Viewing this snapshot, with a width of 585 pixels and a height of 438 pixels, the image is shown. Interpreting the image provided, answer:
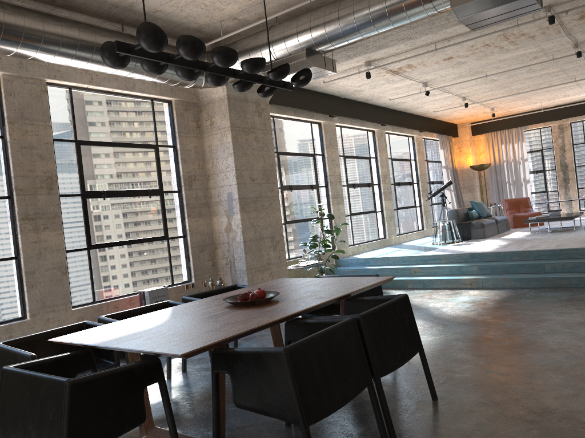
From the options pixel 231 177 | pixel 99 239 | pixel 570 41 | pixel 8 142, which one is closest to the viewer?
pixel 8 142

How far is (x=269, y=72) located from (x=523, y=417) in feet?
10.1

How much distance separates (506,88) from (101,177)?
8.93 metres

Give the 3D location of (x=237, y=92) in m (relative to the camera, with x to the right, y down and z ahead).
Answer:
(-0.78, -1.79, 7.13)

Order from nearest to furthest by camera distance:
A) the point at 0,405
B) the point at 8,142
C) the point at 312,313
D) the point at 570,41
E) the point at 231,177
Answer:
1. the point at 0,405
2. the point at 312,313
3. the point at 8,142
4. the point at 231,177
5. the point at 570,41

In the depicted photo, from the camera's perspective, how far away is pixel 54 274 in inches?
214

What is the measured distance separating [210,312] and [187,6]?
3.64 metres

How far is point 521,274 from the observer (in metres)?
7.43

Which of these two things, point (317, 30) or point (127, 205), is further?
point (127, 205)

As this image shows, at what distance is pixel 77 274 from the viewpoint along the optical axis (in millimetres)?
5713

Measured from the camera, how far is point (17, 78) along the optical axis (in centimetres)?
530

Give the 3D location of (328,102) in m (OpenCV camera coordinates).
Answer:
(0.70, -2.25, 9.77)

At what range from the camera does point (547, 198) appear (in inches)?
584

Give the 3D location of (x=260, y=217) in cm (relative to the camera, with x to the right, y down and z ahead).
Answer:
(-47, -3, 732)

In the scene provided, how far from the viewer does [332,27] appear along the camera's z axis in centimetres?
536

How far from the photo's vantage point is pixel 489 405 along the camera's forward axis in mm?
3302

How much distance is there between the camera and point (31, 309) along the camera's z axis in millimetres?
5214

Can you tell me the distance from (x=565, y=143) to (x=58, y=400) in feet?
49.9

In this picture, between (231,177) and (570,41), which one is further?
(570,41)

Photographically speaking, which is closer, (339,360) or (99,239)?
(339,360)

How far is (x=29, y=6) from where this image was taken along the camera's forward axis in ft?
16.9

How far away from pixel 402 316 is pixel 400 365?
343mm

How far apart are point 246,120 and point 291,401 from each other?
538 centimetres
